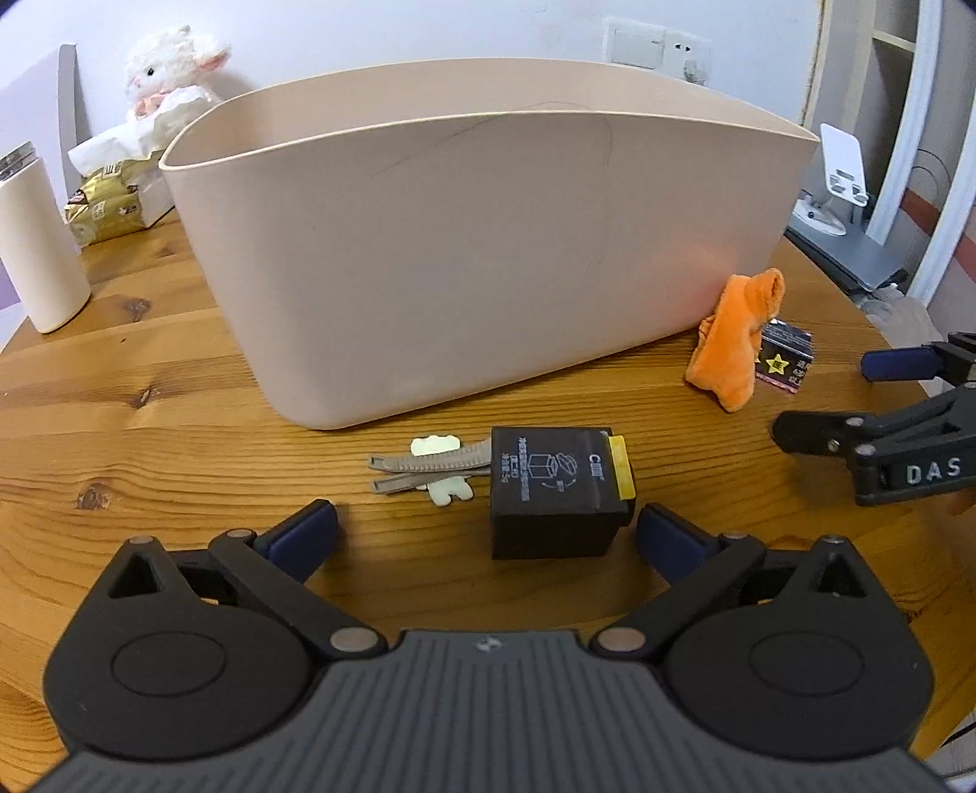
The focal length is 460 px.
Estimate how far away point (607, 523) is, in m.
0.13
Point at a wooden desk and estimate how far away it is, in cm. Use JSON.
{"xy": [153, 390], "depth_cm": 19.3}
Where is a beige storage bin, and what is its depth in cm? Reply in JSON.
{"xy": [488, 255], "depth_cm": 13.1}
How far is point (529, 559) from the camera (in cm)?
14.4
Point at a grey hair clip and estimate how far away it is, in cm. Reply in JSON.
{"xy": [439, 463], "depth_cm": 15.9}
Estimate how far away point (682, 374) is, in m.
0.20
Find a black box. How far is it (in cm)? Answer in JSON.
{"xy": [559, 495], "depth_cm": 12.6}
